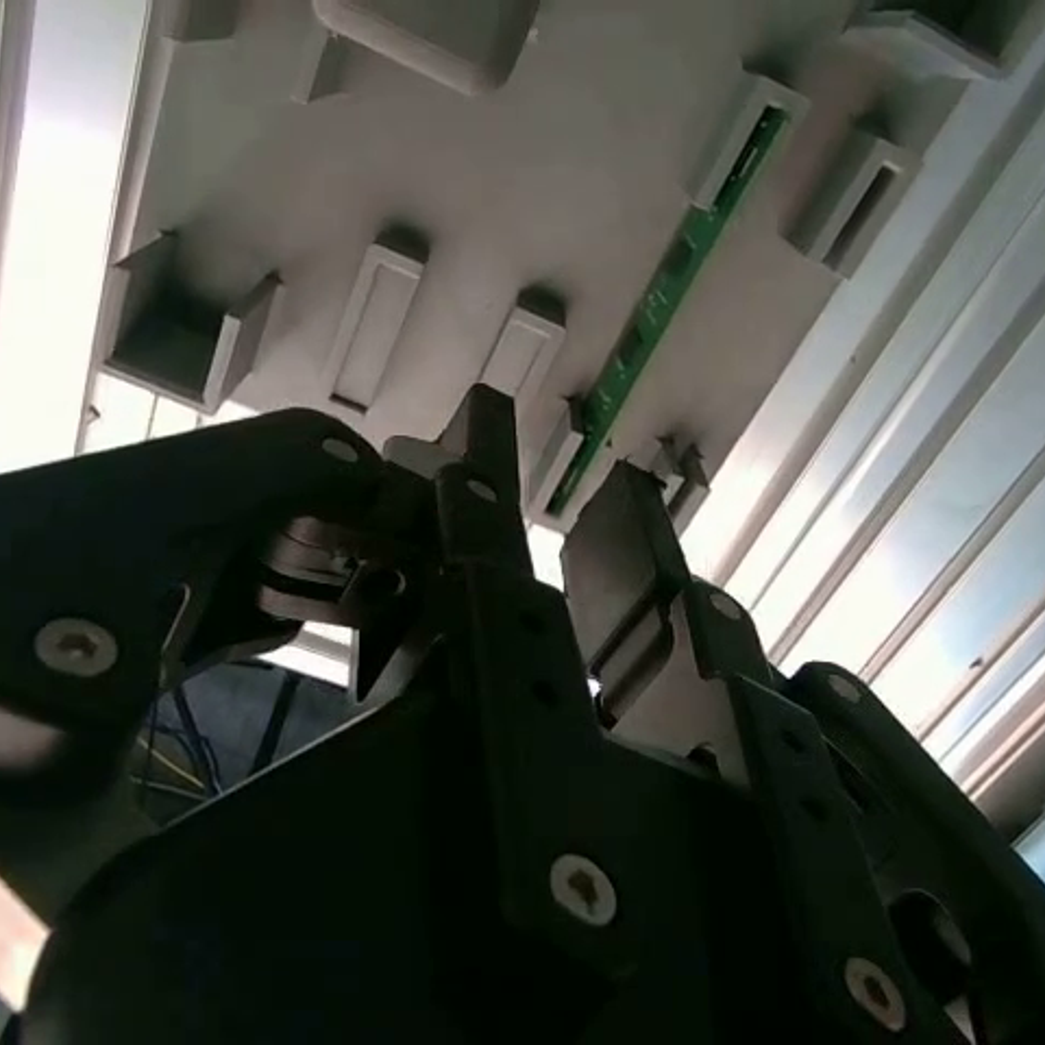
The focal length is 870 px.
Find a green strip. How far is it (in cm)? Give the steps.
Position in the image: (699, 234)
Opposite edges: (581, 440), (771, 107)
Span in the image = sqrt((771 - 581)**2 + (440 - 107)**2) = 383 px
True span ~ 10.9 cm
Distance from the camera = focal length * true span / span in the image = 870 * 10.9 / 383 = 24.8 cm
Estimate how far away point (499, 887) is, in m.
0.063
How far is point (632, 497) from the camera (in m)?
0.148
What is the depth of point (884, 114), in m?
0.241
